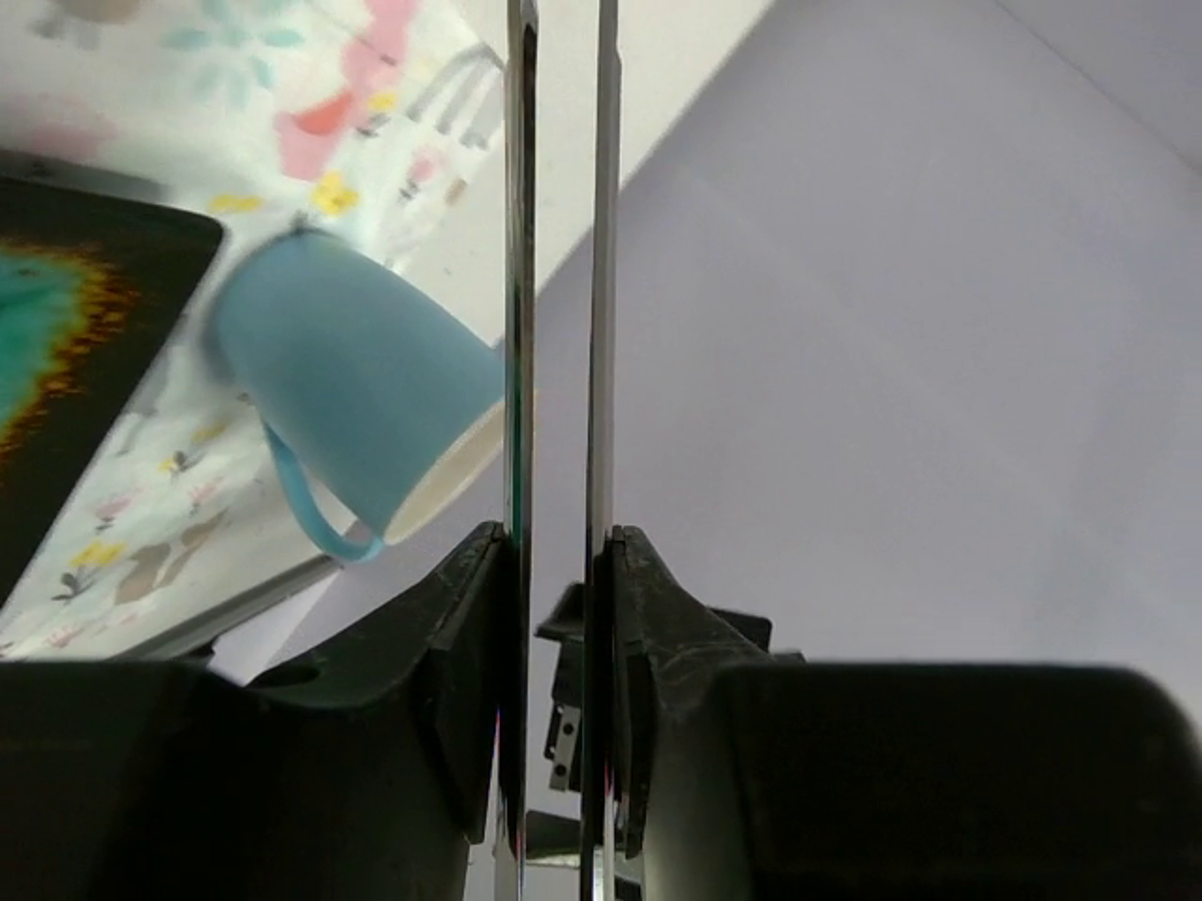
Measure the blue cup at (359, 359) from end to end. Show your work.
Actual span ≈ 12.3 cm
Edges: (295, 232), (436, 513)
Apparent span = sqrt((436 - 295)^2 + (513 - 232)^2) = 314 px
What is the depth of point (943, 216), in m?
0.60
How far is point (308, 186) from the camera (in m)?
0.25
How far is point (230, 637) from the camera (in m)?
0.60
